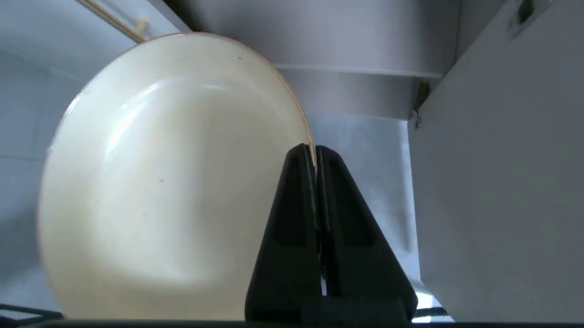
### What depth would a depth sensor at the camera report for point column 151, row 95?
16.9 cm.

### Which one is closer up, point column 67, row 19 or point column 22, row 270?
Point column 67, row 19.

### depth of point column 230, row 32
54.0 cm.

